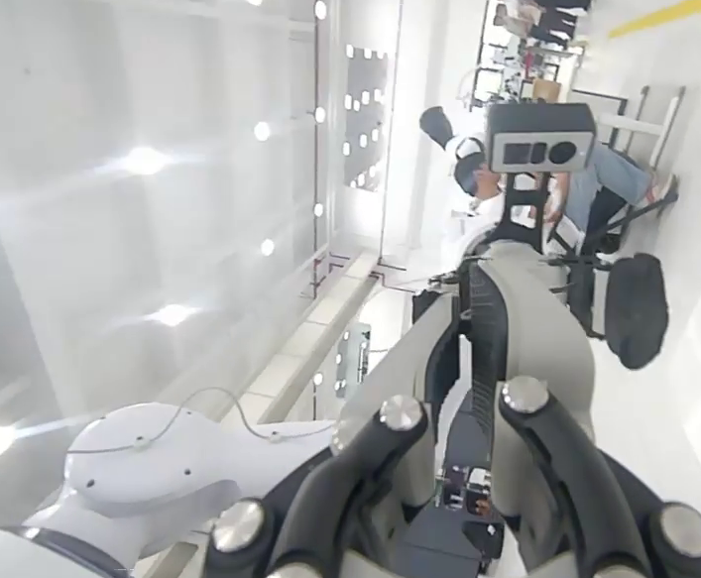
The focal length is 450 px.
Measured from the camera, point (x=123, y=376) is 5463 mm away.
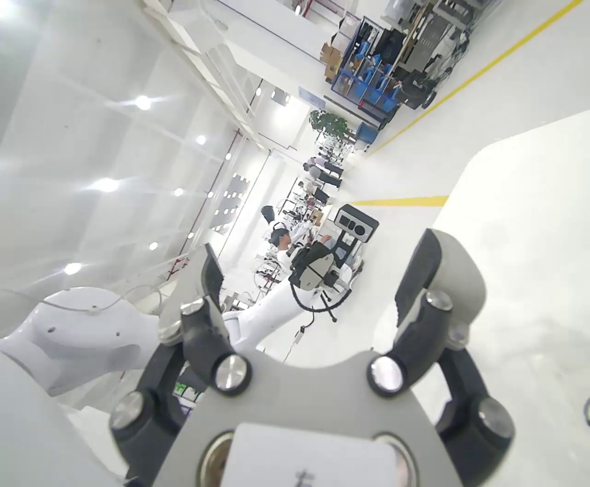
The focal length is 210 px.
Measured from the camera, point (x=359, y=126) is 5523 mm away.
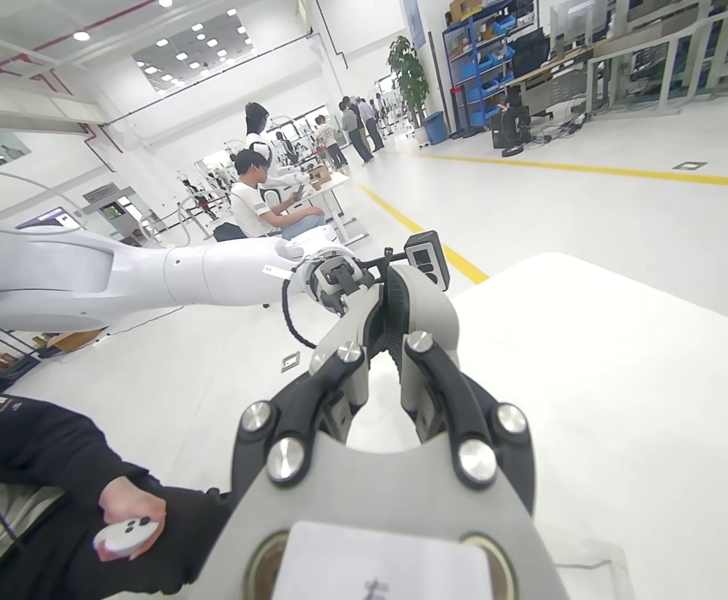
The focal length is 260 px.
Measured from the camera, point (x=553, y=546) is 240 mm away.
